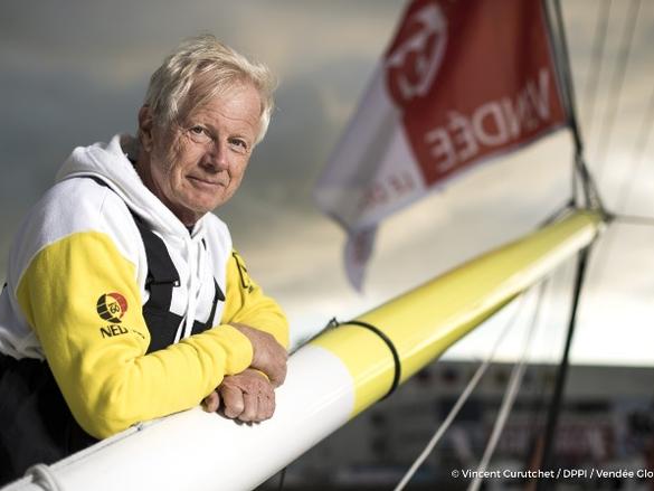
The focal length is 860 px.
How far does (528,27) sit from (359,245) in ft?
5.45

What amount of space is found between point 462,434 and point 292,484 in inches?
351

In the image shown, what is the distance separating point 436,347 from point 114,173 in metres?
1.02

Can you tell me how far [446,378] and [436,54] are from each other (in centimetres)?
4801

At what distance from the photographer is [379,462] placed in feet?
161

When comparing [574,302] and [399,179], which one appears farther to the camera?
[399,179]

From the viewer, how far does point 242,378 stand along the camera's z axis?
1.16 metres

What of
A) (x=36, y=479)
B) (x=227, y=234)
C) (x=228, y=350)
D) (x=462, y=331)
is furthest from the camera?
(x=462, y=331)

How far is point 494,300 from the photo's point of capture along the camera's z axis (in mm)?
2348

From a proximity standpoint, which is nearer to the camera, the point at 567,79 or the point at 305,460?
the point at 567,79

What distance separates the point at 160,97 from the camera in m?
1.15

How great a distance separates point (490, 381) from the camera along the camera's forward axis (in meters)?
54.8

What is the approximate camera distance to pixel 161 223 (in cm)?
115

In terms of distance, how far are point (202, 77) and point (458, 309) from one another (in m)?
1.12

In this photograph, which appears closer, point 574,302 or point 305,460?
point 574,302

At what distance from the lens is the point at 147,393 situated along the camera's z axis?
1.00m

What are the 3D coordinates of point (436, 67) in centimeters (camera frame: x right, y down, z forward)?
(69, -113, 547)

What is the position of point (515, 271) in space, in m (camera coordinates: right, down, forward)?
(0.55, 0.08, 2.53)

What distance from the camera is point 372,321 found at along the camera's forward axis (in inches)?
67.6

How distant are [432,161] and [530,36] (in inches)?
36.3

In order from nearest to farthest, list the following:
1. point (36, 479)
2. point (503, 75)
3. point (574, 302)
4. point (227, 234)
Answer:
point (36, 479), point (227, 234), point (574, 302), point (503, 75)

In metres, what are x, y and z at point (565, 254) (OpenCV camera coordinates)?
(0.88, 0.03, 3.21)

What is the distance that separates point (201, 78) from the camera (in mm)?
1132
